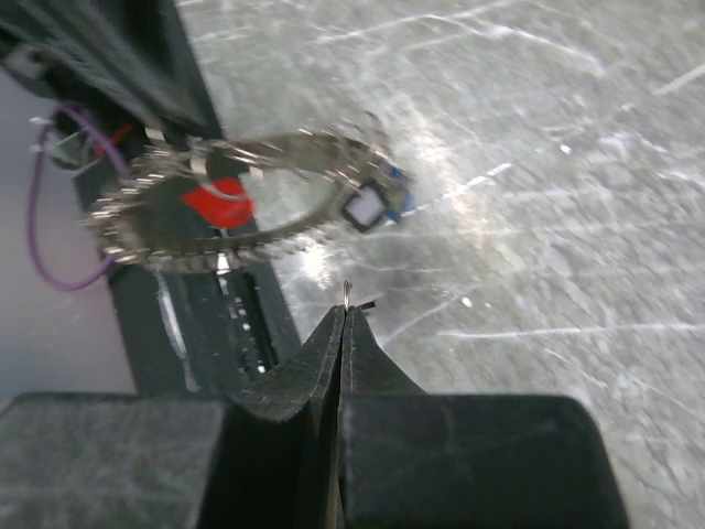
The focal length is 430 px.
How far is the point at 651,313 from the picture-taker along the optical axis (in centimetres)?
29.9

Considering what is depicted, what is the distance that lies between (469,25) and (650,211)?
21.5 centimetres

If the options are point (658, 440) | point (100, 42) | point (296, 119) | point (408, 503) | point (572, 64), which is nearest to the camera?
point (408, 503)

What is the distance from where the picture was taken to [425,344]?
331 mm

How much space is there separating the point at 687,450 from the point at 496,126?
0.265m

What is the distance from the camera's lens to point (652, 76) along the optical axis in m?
0.331

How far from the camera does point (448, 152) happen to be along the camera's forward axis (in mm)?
358

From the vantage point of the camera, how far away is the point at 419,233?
13.77 inches

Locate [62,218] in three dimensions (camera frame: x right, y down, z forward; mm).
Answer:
(-302, -44, 434)

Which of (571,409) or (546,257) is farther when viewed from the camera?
(546,257)

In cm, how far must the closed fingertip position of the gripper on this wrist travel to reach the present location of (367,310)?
19.8

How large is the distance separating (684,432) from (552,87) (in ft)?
0.879

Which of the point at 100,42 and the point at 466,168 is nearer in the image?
the point at 100,42

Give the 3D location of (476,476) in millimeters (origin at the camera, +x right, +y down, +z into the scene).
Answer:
(8, 15, 30)

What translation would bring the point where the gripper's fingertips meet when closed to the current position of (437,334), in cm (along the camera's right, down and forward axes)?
(6.4, 3.7, 18.1)

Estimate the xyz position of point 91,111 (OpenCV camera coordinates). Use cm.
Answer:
(-25.9, -14.5, 41.2)

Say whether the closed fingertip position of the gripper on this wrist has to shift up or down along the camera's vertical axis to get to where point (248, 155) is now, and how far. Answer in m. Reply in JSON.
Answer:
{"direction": "up", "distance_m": 0.058}

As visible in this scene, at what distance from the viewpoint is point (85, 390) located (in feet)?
1.273

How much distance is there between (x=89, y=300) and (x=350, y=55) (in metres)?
0.336

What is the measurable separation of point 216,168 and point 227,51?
333 millimetres

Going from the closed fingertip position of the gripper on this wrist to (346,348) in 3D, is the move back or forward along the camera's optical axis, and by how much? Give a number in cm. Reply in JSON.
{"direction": "back", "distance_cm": 4.7}

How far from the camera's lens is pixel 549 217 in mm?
329

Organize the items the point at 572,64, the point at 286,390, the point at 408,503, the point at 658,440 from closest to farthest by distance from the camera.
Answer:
the point at 408,503 < the point at 286,390 < the point at 658,440 < the point at 572,64

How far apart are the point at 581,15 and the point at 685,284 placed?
23.1cm

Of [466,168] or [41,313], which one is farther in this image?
[41,313]

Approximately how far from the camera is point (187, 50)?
0.446 m

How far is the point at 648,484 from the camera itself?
280 mm
